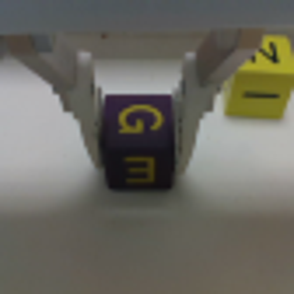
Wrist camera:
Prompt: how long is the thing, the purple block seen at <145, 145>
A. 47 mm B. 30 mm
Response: A. 47 mm

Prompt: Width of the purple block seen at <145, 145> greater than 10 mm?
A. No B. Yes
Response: B. Yes

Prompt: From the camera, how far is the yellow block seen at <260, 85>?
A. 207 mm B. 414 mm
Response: A. 207 mm

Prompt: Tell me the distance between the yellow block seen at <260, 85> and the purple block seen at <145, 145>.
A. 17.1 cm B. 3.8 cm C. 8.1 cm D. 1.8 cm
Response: C. 8.1 cm

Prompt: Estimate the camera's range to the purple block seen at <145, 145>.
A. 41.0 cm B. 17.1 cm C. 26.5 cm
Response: B. 17.1 cm

